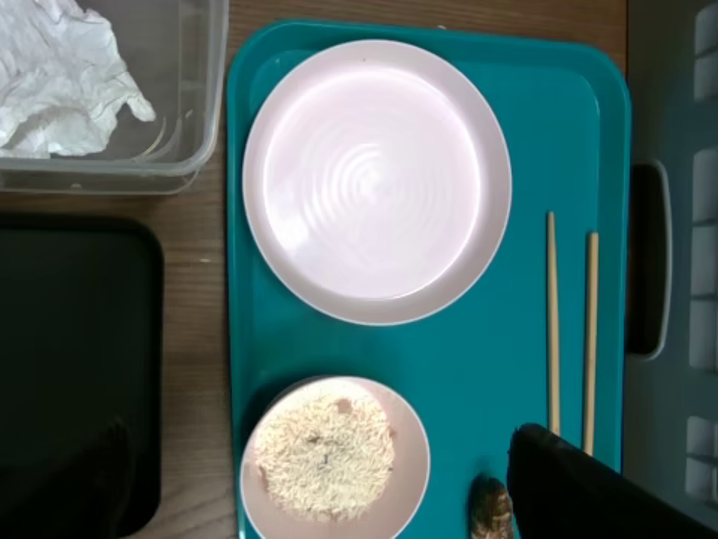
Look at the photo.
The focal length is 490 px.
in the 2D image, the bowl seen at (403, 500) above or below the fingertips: Below
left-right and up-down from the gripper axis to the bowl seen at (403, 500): Right by 5.3 centimetres / down by 20.6 centimetres
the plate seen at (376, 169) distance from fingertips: 26.2 centimetres
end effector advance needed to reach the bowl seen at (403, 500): 15.1 centimetres
